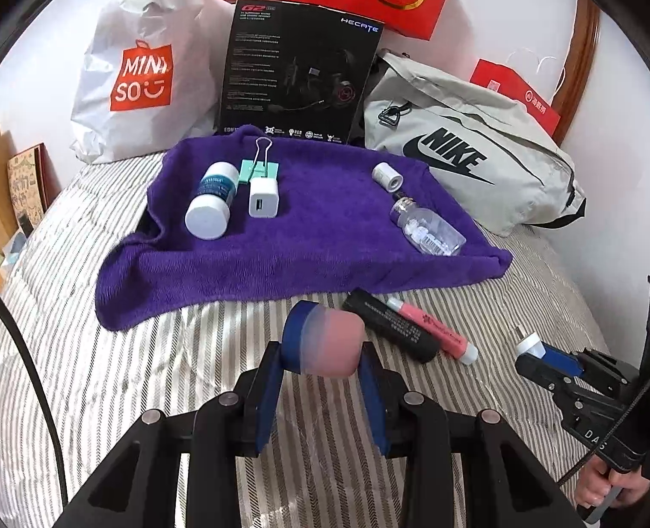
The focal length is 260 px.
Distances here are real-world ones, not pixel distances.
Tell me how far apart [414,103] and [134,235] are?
0.417 m

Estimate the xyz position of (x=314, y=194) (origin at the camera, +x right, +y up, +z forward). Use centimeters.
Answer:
(-1.1, 7.7, 28.4)

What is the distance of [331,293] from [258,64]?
335mm

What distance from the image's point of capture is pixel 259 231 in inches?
8.78

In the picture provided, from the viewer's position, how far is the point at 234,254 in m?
0.156

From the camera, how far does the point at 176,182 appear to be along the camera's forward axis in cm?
22.3

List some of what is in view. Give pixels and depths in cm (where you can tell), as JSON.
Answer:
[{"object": "purple towel", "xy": [324, 251]}, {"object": "black Hecate box", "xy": [302, 71], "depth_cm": 30.5}, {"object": "black tube", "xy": [390, 325], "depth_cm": 18.0}, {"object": "clear bottle", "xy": [426, 229]}, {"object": "white bottle", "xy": [211, 199], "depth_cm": 18.7}, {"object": "pink tube", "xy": [431, 330], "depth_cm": 18.5}]

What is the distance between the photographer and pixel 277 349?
10.7cm

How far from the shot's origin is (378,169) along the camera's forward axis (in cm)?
32.4

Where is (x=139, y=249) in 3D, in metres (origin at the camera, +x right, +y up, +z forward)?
(-0.119, 0.012, 0.137)

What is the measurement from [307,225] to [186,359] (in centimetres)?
15.7

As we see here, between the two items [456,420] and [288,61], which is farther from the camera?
[288,61]

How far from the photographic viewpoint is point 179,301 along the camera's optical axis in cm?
16.1

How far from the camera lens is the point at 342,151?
326 mm

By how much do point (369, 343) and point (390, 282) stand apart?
0.095m

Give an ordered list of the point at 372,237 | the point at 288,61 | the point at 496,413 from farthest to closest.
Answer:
the point at 288,61
the point at 372,237
the point at 496,413

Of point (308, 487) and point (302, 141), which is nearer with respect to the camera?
point (308, 487)

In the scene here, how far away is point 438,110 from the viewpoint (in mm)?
337
